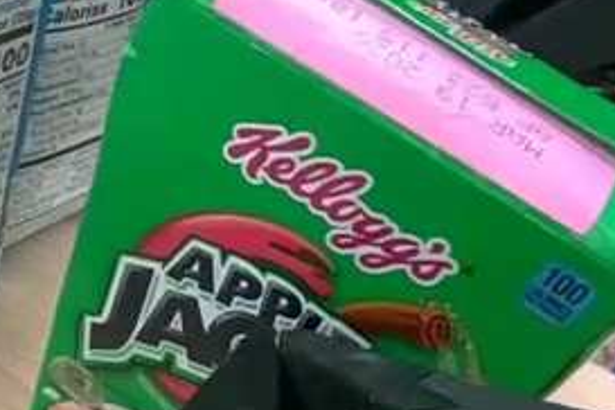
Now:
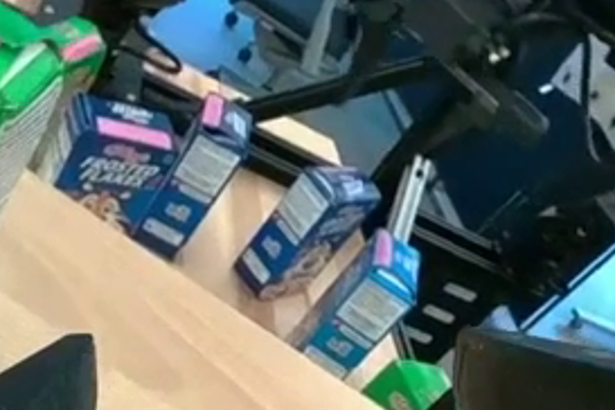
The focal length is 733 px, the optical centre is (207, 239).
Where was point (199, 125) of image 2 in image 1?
hidden
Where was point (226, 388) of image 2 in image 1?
out of view
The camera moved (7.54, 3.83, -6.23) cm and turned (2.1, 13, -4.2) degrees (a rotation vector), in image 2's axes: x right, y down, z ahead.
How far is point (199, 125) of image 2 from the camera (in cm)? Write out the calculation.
In image 1: hidden, so can't triangulate
Estimated depth ~ 56.6 cm
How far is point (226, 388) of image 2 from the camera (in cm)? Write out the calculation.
In image 1: out of view, so can't triangulate
Estimated depth ~ 32.3 cm
